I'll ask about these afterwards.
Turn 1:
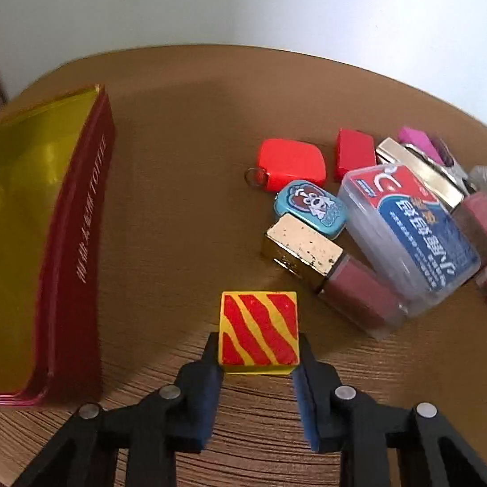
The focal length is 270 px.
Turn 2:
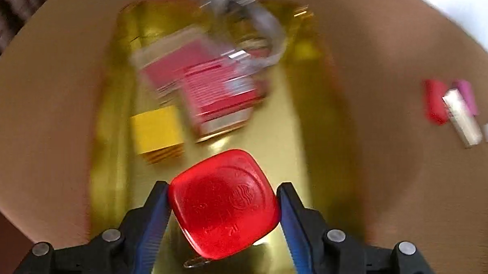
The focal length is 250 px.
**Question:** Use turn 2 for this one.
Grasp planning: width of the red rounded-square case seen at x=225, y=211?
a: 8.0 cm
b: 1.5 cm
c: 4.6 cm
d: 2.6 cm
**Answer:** c: 4.6 cm

